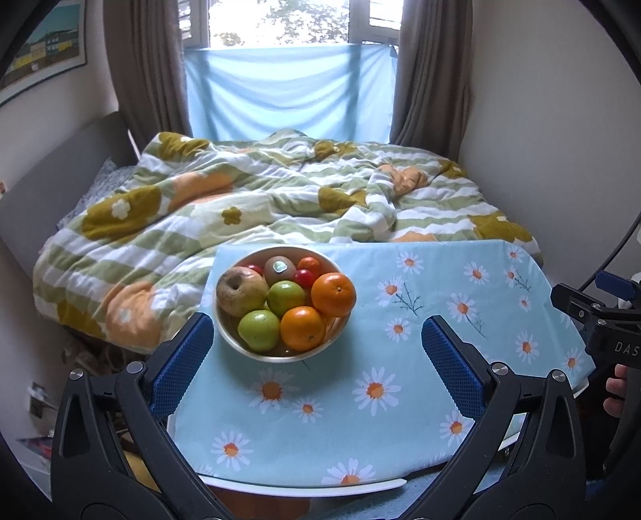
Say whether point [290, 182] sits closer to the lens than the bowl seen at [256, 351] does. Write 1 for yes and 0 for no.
0
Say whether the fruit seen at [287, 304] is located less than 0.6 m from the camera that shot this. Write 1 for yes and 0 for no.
1
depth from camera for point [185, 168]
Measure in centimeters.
Around 86.3 cm.
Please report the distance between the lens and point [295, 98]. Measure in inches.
Around 51.4 in.
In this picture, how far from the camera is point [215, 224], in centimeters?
Roughly 72.9 cm.
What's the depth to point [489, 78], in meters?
Its depth is about 0.827 m.
